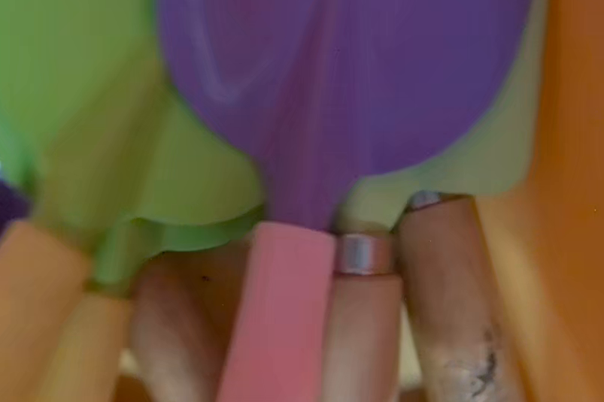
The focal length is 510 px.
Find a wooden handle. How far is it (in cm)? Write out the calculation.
Pixel: (452, 296)
Opposite edges: (426, 394), (517, 372)
Apparent size = sqrt((517 - 426)^2 + (394 - 372)^2) = 94 px
Physical size ≈ 2.0 cm
Distance = focal length * physical size / apparent size = 510 * 2.0 / 94 = 10.9 cm
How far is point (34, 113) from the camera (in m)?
0.098
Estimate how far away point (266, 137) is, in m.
0.103
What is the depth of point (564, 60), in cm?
9.4
